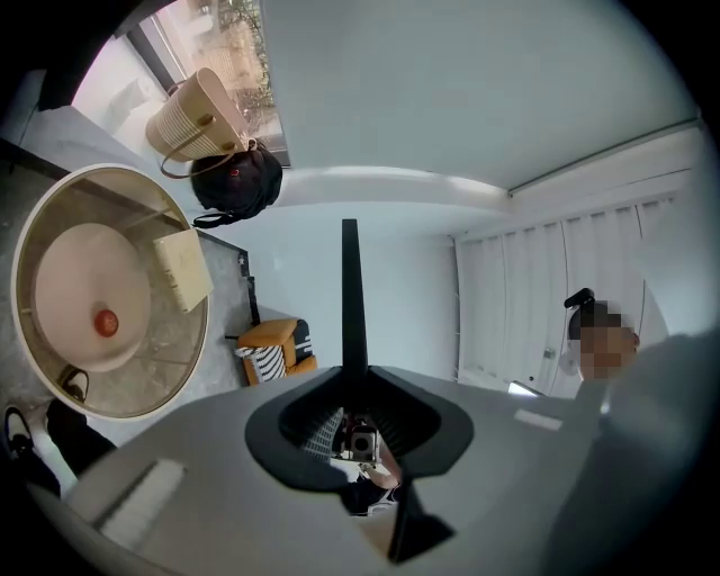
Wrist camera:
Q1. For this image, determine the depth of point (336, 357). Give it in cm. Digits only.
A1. 188.2

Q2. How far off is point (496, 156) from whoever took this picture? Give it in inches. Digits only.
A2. 27.2

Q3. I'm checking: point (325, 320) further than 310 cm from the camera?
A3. no

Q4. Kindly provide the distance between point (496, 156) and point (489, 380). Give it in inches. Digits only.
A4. 94.7

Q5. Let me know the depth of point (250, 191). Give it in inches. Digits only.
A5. 20.3

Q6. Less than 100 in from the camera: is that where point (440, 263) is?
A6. yes

